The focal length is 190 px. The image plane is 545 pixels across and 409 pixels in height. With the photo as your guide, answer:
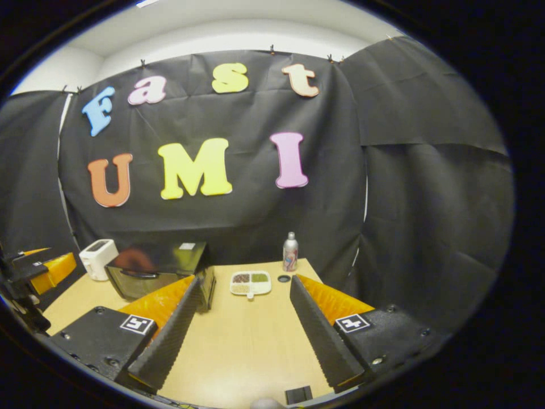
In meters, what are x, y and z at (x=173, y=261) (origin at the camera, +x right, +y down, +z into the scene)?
(-0.300, 0.203, 0.472)

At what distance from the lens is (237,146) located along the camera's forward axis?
2.639 feet

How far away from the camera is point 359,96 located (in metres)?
0.761

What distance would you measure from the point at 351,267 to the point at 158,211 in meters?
1.159

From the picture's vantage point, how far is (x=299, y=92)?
0.804 m

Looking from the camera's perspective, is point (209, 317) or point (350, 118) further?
point (350, 118)

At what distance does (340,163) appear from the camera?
2.906ft

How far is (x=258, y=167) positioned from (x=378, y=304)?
41.16 inches

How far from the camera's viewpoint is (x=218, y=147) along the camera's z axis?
2.590 feet

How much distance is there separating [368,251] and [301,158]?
2.204 ft

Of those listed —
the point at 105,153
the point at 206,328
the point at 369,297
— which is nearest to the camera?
the point at 206,328

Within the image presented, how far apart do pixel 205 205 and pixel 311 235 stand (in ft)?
1.854

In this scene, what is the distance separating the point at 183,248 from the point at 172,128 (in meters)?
0.659

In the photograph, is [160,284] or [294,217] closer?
[160,284]

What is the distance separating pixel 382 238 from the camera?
2.550 feet

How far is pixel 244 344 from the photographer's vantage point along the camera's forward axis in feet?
1.138

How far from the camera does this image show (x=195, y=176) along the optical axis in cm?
78.5

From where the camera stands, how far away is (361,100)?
76.3 cm

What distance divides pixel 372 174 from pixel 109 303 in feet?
4.542

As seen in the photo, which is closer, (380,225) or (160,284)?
(160,284)

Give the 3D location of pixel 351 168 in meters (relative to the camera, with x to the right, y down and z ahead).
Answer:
(0.426, -0.215, 0.884)

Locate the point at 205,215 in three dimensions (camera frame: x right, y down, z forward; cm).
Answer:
(-31.7, 5.6, 81.4)

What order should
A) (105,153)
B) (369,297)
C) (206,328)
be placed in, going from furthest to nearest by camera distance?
(369,297)
(105,153)
(206,328)
